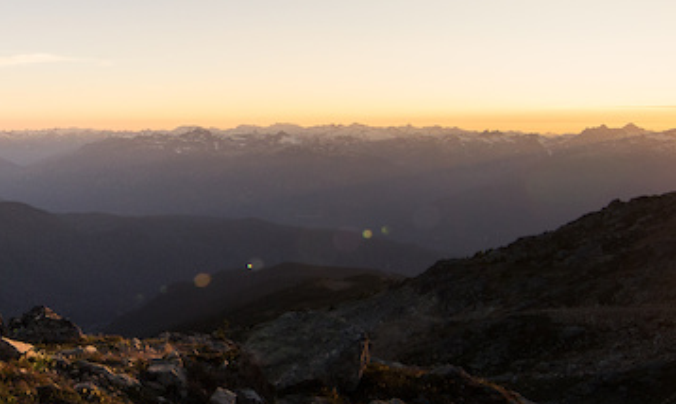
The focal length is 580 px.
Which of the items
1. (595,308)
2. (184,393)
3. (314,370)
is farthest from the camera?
(595,308)

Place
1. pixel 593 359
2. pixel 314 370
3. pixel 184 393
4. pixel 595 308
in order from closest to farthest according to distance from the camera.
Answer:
pixel 184 393
pixel 314 370
pixel 593 359
pixel 595 308

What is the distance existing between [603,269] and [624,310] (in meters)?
10.7

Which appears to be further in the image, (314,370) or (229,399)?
(314,370)

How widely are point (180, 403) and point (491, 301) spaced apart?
44.2 meters

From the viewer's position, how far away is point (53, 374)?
12.2 m

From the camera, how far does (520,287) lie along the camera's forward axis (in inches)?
2168

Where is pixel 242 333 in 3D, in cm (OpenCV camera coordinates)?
(-936, 1257, 5347)

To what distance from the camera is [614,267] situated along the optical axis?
53769 mm

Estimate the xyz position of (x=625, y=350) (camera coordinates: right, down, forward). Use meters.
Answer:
(15.15, 8.59, 37.83)

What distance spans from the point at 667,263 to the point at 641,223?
935cm

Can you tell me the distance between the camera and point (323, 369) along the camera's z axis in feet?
61.2

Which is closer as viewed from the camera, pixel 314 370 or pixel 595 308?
pixel 314 370

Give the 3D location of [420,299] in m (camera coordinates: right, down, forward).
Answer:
(6.77, 9.52, 58.60)

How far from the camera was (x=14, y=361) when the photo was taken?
12.1m

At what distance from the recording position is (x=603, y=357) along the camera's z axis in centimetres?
3755

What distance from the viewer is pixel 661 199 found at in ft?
215

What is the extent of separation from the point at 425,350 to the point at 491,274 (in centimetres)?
1582

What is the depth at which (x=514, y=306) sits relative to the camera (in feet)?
172

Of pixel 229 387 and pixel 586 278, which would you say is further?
pixel 586 278

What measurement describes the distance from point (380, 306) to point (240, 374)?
44.0m

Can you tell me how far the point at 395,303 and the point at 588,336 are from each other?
21.8 metres

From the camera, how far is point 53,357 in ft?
45.3
